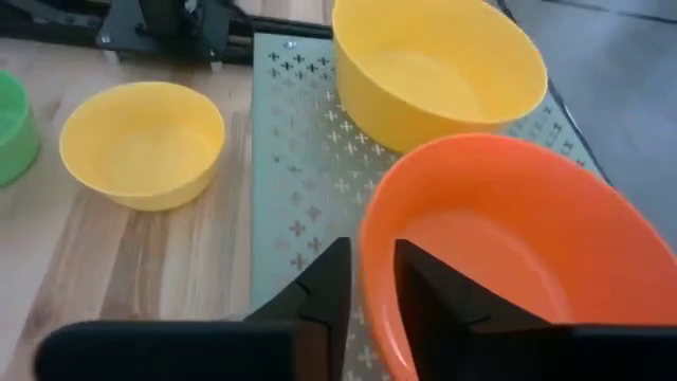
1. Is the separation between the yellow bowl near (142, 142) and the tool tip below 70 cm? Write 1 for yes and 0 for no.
1
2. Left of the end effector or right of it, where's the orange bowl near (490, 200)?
right
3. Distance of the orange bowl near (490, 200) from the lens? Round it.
16 cm
